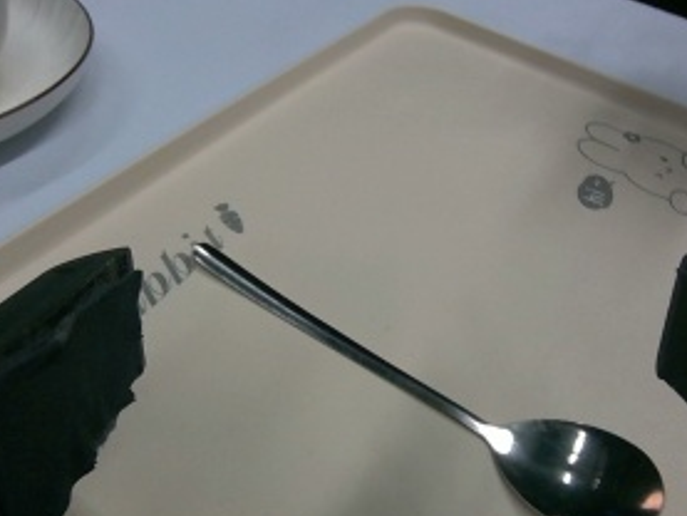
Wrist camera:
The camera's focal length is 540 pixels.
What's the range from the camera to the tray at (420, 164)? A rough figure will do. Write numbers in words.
Two hundred eighty-three millimetres

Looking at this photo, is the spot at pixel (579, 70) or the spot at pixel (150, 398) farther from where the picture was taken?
The spot at pixel (579, 70)

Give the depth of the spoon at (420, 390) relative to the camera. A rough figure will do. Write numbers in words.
One hundred ninety-three millimetres

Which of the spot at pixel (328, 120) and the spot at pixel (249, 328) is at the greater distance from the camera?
The spot at pixel (328, 120)

